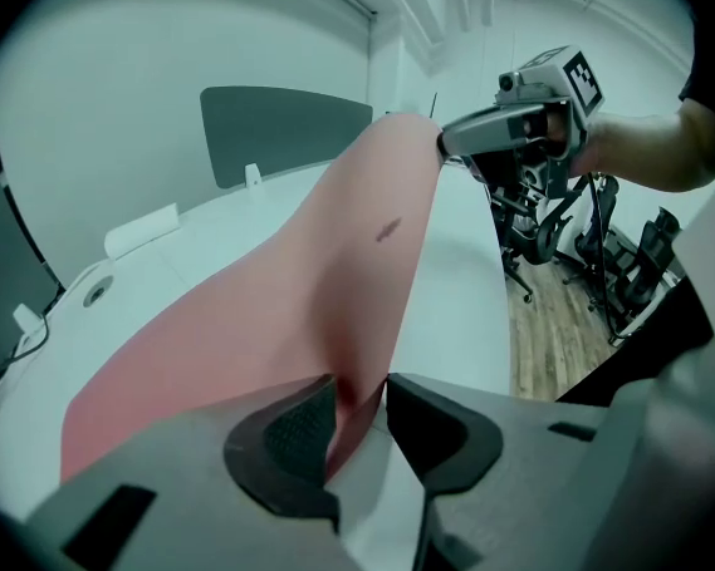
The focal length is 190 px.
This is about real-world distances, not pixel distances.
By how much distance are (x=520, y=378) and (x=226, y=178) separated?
151.9 cm

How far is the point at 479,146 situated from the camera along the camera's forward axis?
119 millimetres

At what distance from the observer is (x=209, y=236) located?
249mm

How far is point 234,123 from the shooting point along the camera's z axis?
0.312 m

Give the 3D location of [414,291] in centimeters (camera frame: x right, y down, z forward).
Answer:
(5.6, 0.6, 18.3)

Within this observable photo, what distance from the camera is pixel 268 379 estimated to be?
0.123 metres

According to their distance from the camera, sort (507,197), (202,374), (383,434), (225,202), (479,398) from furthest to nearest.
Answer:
(507,197) → (225,202) → (202,374) → (383,434) → (479,398)

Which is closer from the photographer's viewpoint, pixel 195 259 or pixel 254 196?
pixel 195 259

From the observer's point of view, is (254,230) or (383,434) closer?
(383,434)

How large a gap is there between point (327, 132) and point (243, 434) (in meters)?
0.813

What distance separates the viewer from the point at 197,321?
5.63 inches

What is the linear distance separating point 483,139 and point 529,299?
1.677 meters

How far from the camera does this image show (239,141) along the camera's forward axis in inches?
13.67

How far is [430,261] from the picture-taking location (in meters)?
0.220

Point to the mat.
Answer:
(268, 304)

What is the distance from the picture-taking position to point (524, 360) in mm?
880

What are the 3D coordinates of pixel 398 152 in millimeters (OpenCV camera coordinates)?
(30, -96, 119)

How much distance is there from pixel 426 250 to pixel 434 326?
0.396 ft
